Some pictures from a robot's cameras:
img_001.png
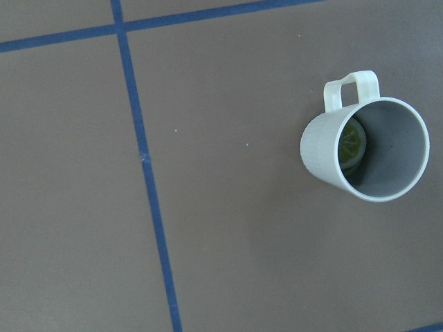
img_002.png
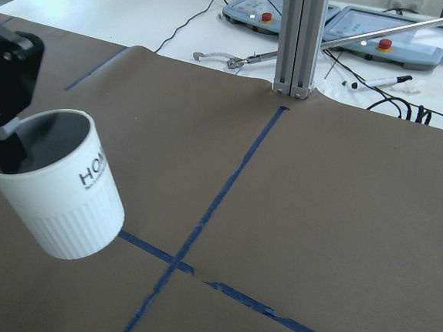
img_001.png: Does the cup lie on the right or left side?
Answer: right
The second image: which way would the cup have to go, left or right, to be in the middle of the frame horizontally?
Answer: right
